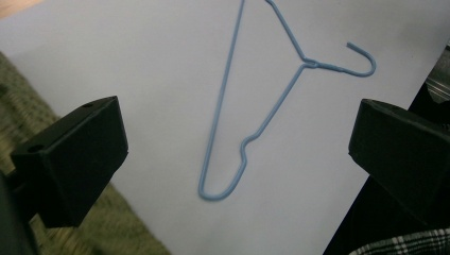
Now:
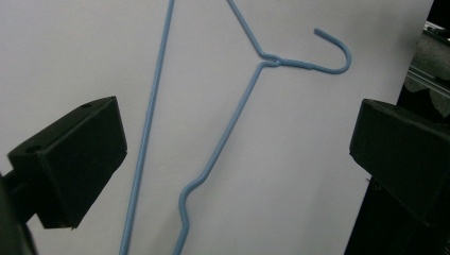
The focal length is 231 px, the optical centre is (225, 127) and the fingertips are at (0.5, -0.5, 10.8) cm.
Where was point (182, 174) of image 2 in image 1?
[243, 131]
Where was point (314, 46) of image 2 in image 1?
[346, 55]
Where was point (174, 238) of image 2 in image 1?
[236, 168]
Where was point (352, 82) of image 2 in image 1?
[376, 84]
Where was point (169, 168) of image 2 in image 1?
[234, 126]
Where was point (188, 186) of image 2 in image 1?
[247, 138]
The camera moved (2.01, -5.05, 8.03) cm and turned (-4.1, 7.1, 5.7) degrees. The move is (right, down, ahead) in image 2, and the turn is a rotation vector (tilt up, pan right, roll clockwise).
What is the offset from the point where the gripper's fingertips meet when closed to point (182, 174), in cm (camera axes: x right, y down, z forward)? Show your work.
Match in image 1: (243, 131)
Lens distortion: small
Corrected for the turn = (243, 131) rotated by (4.1, -7.1, -5.7) degrees = (214, 114)
Shift in y = 114 - 174 = -60 px
Pixels from centre = 114 - 127 = -13 px
Depth = (focal length × move down - pixels from centre × move ahead) / shift = (231 × (-5.05) - (-13) × 8.03) / (-60) = (-1166.55 - (-104.39)) / (-60) = -1062.16 / (-60) = 17.7 cm
Right of the camera = (x - centre x) × depth / focal length = (182 - 225) × 17.7 / 231 = -3.3 cm
Down from the camera = (y - centre y) × depth / focal length = (174 - 127) × 17.7 / 231 = 3.6 cm
From the fingertips = (right, down, depth) - fingertips = (-3.3, 3.6, 17.7) - (0.5, -0.5, 10.8) = (-3.8, 4.1, 6.9) cm
Between the fingers? no
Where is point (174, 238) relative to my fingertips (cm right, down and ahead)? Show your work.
Match in image 1: (236, 168)
Lens distortion: small
Corrected for the turn = (236, 168) rotated by (4.1, -7.1, -5.7) degrees = (211, 151)
Shift in y = 151 - 238 = -87 px
Pixels from centre = 151 - 127 = 24 px
Depth = (focal length × move down - pixels from centre × move ahead) / shift = (231 × (-5.05) - 24 × 8.03) / (-87) = (-1166.55 - 192.72) / (-87) = -1359.27 / (-87) = 15.6 cm
Right of the camera = (x - centre x) × depth / focal length = (174 - 225) × 15.6 / 231 = -3.4 cm
Down from the camera = (y - centre y) × depth / focal length = (238 - 127) × 15.6 / 231 = 7.5 cm
From the fingertips = (right, down, depth) - fingertips = (-3.4, 7.5, 15.6) - (0.5, -0.5, 10.8) = (-3.9, 8.0, 4.8) cm
Between the fingers? no
